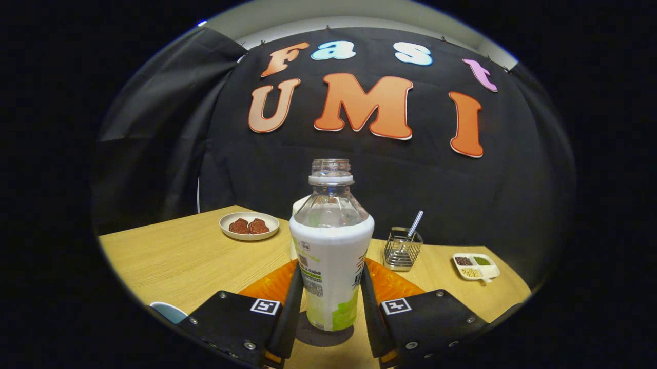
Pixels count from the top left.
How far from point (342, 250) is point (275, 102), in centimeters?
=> Around 76.4 centimeters.
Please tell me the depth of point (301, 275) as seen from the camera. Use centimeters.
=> It's roughly 11.6 centimeters from the lens.
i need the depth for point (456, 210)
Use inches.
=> The depth is 17.7 inches.
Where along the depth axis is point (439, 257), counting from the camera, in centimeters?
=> That's 35.0 centimeters.
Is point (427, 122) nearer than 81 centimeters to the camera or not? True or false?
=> true
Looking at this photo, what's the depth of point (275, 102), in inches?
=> Roughly 24.4 inches.
